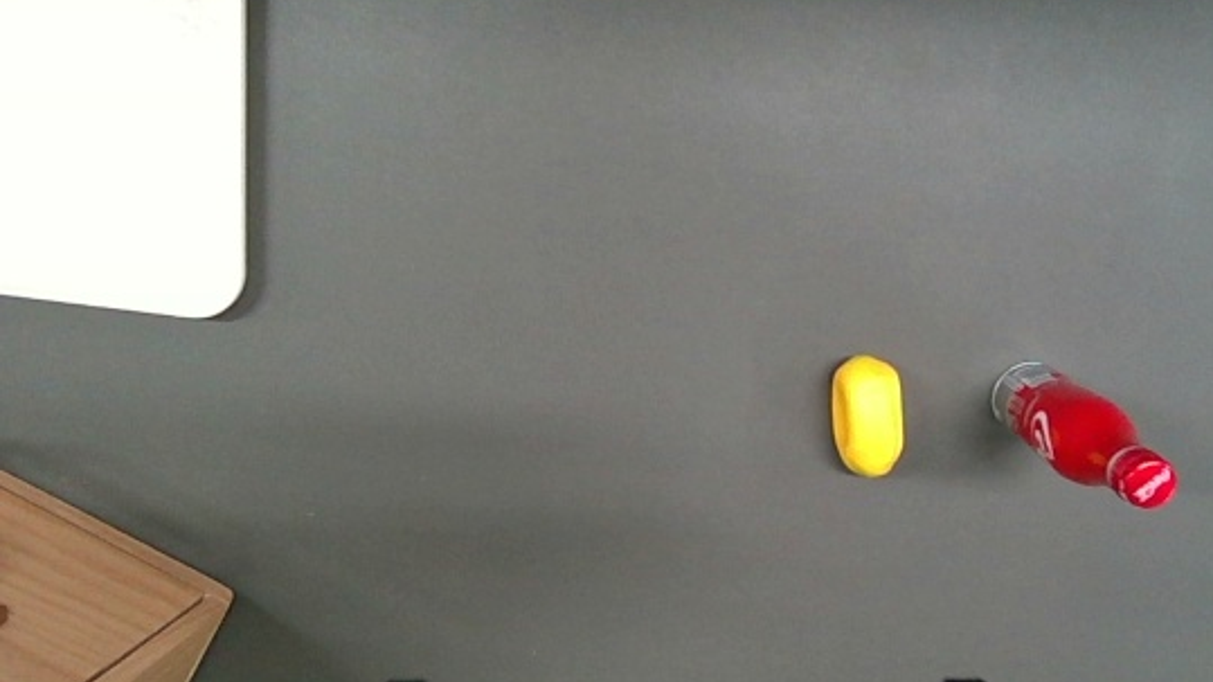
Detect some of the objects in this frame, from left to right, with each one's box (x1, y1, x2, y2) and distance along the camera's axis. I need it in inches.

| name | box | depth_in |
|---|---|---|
| yellow object | [833, 356, 905, 477] | 22.0 |
| red soda bottle | [992, 362, 1179, 509] | 19.1 |

